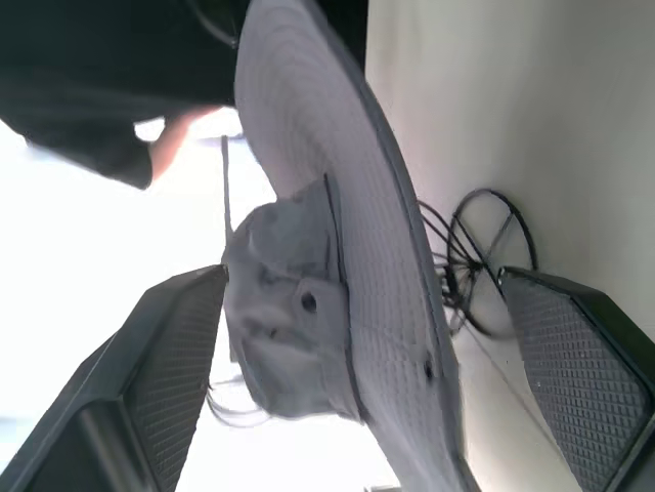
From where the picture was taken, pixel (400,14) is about 41 cm away.
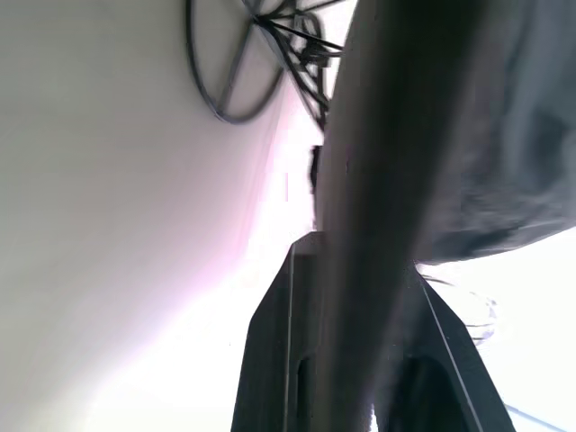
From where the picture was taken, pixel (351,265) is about 6 cm away.
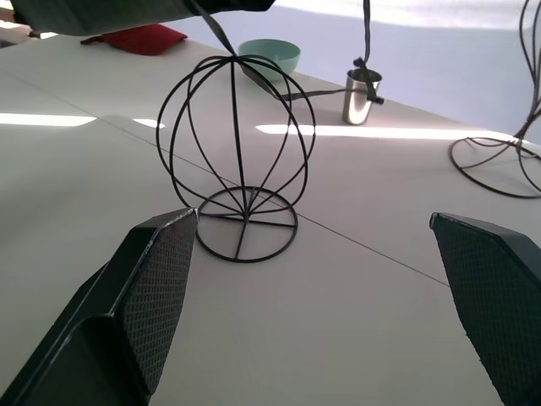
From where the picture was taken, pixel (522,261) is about 7 cm away.
